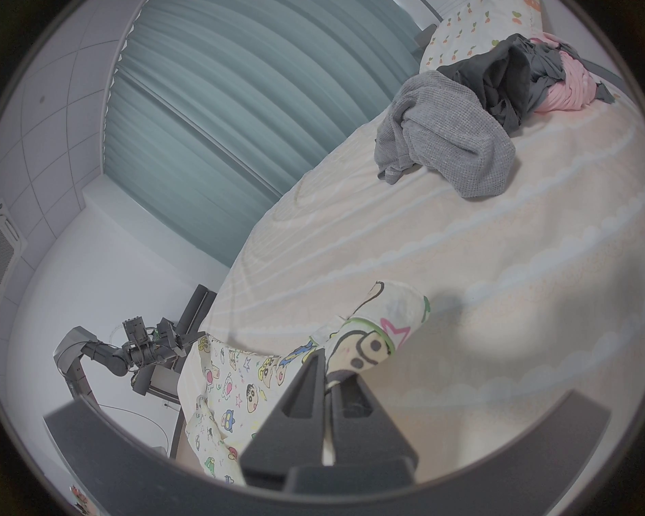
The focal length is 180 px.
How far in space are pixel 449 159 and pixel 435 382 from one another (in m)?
0.206

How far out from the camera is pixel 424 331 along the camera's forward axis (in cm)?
13.1

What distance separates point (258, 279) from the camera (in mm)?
545

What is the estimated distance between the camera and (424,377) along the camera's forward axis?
0.357 feet

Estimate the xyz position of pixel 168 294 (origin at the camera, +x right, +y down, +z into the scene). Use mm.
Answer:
(-2080, 497, 1874)

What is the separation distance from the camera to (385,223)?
25.1cm

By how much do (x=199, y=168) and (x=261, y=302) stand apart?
5.701ft

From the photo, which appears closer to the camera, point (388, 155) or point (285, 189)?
point (388, 155)

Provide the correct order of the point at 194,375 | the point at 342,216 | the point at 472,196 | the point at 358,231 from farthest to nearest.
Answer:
1. the point at 194,375
2. the point at 342,216
3. the point at 358,231
4. the point at 472,196

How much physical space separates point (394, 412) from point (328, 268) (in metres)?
0.219

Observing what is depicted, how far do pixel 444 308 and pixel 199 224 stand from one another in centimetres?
251.6

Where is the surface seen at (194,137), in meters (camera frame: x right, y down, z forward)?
(-1.143, -1.079, 1.163)

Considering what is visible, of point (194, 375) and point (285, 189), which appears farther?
point (285, 189)

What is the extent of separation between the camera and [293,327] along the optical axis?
0.882 ft

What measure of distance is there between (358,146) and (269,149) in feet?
3.187

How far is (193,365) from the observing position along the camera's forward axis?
0.621 metres

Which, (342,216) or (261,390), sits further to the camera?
(342,216)

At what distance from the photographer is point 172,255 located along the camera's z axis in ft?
6.596

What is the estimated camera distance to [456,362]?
98mm

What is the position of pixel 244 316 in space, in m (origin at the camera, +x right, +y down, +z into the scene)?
(-0.216, 0.163, 0.452)

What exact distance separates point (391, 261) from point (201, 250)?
112.52 inches

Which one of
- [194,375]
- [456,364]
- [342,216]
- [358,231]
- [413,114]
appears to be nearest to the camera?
[456,364]

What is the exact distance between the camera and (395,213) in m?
0.247
